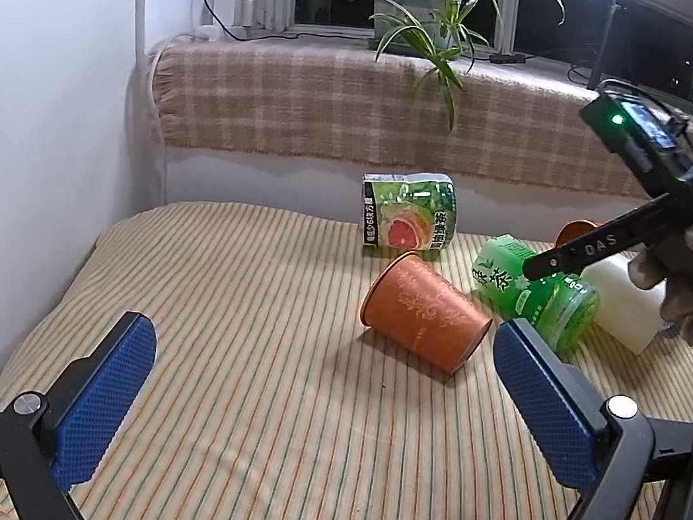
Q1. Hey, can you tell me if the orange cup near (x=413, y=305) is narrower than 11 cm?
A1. Yes.

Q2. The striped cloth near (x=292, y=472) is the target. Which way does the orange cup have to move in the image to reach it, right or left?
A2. Left.

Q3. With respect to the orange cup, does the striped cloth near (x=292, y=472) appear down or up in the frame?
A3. Down.

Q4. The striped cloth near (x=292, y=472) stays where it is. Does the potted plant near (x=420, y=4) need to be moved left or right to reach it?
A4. Left.

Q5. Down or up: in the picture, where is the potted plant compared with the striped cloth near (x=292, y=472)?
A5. Up.

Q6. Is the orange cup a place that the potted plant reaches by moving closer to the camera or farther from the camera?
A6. Closer.

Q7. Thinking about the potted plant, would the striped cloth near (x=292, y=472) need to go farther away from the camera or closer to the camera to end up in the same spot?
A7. Farther.

